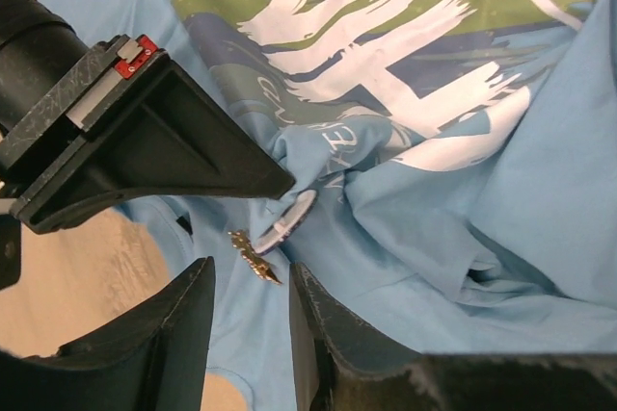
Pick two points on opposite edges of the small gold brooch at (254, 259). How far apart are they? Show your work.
True span ≈ 3.8 cm
Edges: (234, 232), (271, 282)
Span in the image = sqrt((271 - 234)^2 + (282 - 232)^2) = 62 px
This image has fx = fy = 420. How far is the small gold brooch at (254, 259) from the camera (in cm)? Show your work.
Depth = focal length * true span / span in the image = 420 * 3.8 / 62 = 25.7 cm
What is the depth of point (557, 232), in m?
0.19
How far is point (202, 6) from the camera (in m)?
0.29
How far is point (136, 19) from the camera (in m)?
0.35
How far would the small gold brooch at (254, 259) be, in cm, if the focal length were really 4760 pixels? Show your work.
Depth = focal length * true span / span in the image = 4760 * 3.8 / 62 = 291.7 cm
